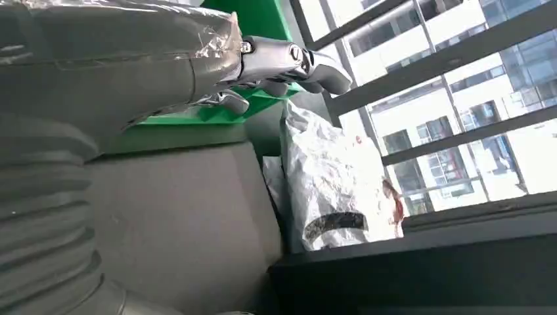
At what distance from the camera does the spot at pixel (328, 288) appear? approx. 26.3 cm
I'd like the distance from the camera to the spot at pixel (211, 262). approx. 23.7 cm
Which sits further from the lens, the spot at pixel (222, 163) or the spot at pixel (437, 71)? the spot at pixel (437, 71)
